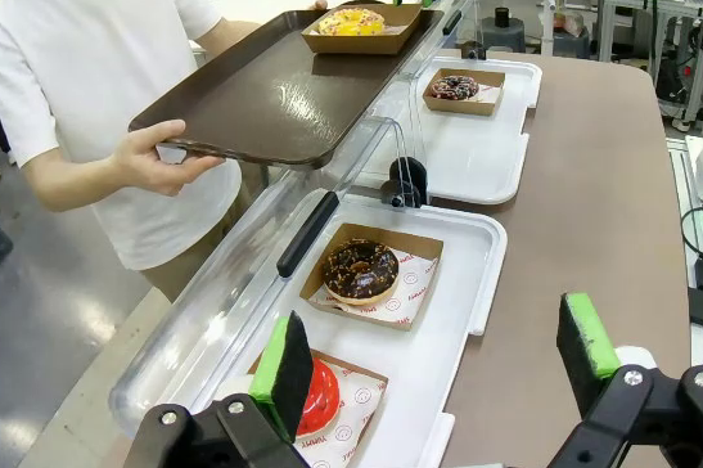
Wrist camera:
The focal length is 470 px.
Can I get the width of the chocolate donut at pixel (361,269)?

It measures about 9.0 cm.

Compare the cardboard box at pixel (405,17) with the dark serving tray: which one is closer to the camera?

The dark serving tray.

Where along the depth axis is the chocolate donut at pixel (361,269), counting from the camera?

I'd say 55.5 cm.

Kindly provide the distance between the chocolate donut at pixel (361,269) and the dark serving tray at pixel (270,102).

Best guess: 22.7 cm.

